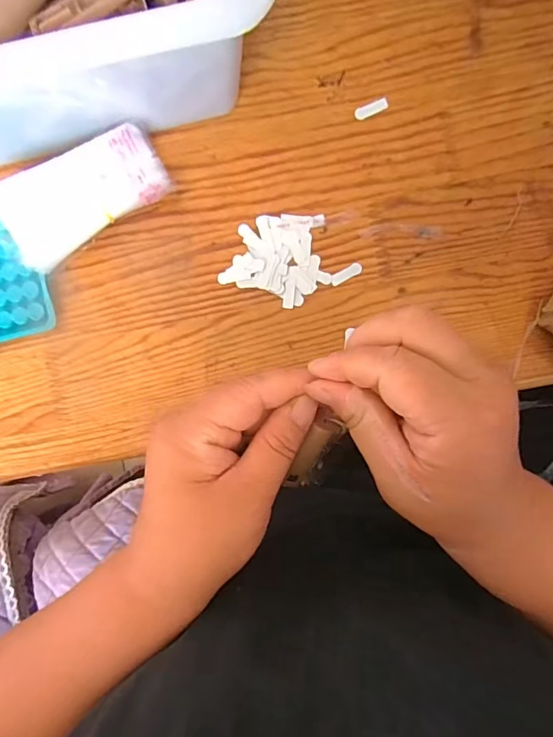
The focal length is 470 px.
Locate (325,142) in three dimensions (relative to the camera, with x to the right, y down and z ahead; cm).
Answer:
(3.3, -15.2, 32.9)

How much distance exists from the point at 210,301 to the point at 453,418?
0.646 ft

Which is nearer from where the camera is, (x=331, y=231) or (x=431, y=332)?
(x=431, y=332)

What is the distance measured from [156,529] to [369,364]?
0.12 meters

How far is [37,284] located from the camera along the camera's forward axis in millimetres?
326

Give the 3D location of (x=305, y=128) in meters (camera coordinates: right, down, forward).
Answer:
(0.020, -0.162, 0.330)

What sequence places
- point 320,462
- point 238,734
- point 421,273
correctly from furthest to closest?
point 421,273, point 320,462, point 238,734

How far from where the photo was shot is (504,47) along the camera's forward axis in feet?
1.08

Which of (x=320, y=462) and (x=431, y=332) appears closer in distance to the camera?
(x=431, y=332)

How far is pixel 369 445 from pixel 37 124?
284mm

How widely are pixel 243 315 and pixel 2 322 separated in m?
0.17

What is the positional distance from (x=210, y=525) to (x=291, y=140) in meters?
0.26

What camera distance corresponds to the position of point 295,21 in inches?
13.01

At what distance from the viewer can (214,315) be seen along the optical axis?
32.8 centimetres

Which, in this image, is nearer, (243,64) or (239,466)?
(239,466)

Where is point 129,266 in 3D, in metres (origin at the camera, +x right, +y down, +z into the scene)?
(-0.102, -0.070, 0.331)

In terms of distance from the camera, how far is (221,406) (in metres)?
0.21

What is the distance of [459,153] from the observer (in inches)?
12.87

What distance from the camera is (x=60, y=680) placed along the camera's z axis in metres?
0.21

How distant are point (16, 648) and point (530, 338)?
1.168 ft

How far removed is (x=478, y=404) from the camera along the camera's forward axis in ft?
0.59

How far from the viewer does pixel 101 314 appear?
33.0 centimetres

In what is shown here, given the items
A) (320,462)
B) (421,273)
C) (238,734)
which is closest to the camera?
(238,734)
